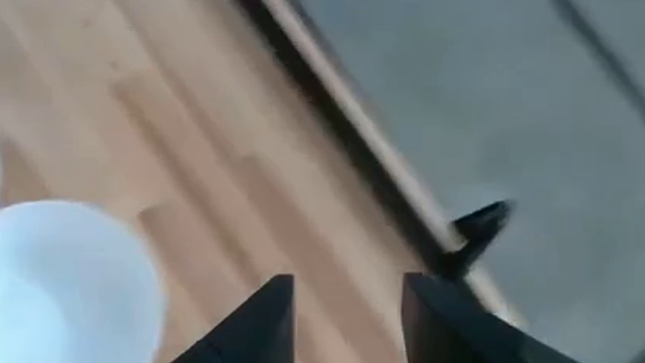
Operator: How far away is the white bowl near (x=36, y=307) from the hand's fingertips in centimetres? Roughly is fine.
Robot: Around 36 cm, I'd say.
